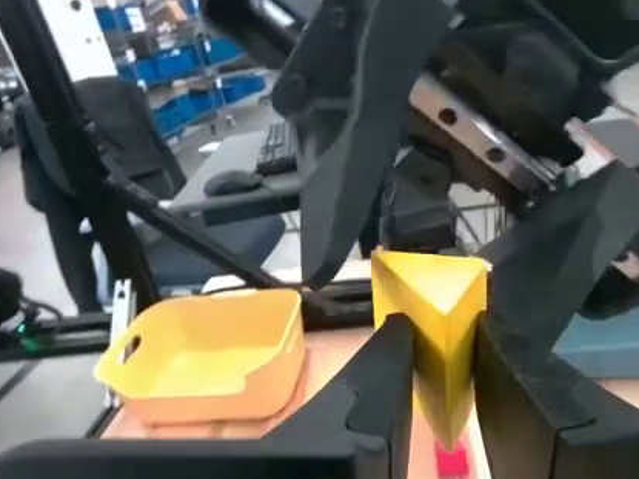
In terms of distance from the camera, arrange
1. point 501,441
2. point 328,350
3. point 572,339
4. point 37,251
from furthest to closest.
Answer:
point 37,251, point 328,350, point 572,339, point 501,441

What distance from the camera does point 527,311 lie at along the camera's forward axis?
128 mm

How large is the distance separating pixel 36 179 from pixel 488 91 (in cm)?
160.5

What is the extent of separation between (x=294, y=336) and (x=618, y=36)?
464mm

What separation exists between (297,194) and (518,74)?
864mm

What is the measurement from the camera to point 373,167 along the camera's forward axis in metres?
0.116

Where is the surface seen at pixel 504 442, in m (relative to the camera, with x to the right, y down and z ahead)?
(0.029, 0.032, 0.073)

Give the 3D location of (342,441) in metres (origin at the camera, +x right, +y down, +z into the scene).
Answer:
(0.003, 0.023, 0.056)

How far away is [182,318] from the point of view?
64.5 cm

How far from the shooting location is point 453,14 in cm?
12.0

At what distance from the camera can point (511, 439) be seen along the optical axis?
0.070 meters

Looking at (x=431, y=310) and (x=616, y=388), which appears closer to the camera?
(x=431, y=310)

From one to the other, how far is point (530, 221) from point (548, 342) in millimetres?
55

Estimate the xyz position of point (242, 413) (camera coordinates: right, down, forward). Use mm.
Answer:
(-77, 180, 523)

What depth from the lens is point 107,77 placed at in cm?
171.3

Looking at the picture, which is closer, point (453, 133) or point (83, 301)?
point (453, 133)

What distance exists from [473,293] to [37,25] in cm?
57.8

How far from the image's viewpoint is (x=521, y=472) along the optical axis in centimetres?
6.6

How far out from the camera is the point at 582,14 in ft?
0.442

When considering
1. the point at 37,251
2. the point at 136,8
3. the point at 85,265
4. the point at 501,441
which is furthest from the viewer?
the point at 136,8

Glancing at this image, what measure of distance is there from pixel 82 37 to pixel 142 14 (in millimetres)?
607

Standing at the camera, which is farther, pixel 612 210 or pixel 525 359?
pixel 612 210

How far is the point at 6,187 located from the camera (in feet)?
14.253
